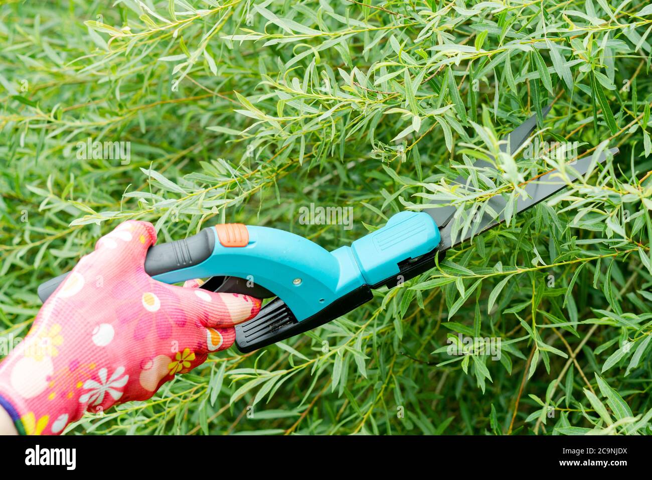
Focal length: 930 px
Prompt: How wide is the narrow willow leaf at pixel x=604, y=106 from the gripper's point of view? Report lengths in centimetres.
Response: 0.5cm.

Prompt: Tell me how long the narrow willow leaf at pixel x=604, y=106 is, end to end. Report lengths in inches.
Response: 1.4in.

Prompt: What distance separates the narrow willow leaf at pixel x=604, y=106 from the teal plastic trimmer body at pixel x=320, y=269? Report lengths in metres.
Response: 0.182m.

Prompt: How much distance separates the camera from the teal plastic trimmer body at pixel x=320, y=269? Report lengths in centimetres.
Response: 51.8cm.

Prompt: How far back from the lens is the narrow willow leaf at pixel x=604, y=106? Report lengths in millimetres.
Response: 514mm.

